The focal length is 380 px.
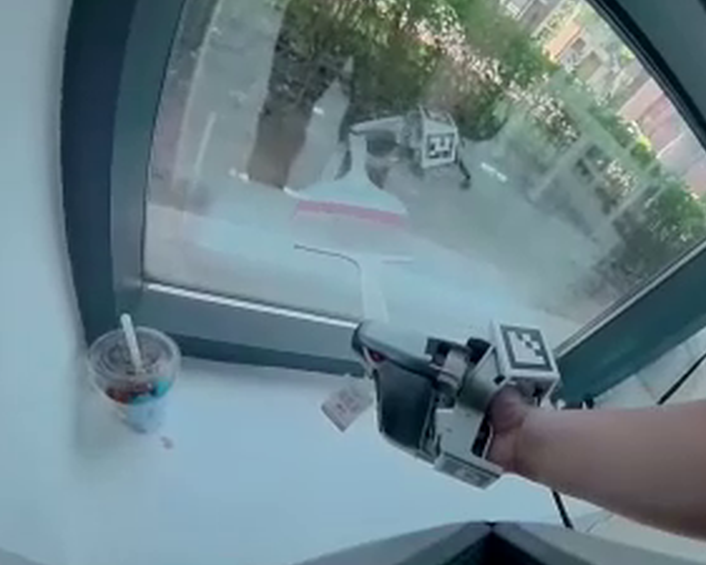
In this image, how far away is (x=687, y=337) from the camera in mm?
567

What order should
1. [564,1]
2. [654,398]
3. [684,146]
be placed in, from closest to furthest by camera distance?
[564,1] → [684,146] → [654,398]

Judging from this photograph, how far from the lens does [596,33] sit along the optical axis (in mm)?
338

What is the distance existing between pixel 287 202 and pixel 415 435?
0.340 m

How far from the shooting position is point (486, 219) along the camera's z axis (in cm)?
55.1

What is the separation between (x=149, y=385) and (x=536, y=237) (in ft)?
1.897

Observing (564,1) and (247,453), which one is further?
(247,453)

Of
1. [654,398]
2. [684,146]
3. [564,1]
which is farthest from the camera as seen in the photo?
[654,398]

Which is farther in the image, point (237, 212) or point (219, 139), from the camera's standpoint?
point (237, 212)

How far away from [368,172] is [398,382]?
0.275 meters

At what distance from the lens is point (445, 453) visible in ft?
0.953

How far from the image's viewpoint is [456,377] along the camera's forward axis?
33.1cm

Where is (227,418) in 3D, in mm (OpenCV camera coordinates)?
(-183, 184, 532)

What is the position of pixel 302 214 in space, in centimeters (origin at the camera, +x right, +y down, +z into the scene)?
(-6.9, -9.2, 53.7)

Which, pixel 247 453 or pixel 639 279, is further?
pixel 639 279

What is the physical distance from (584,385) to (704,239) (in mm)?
431

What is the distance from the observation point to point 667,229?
548 millimetres

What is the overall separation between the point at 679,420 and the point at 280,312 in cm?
55.7

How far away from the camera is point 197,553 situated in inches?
15.98

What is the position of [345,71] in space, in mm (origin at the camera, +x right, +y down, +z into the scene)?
(-18, -226, 399)

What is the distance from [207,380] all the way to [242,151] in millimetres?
315

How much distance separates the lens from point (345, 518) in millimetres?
486

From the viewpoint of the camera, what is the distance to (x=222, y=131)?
44.4 centimetres
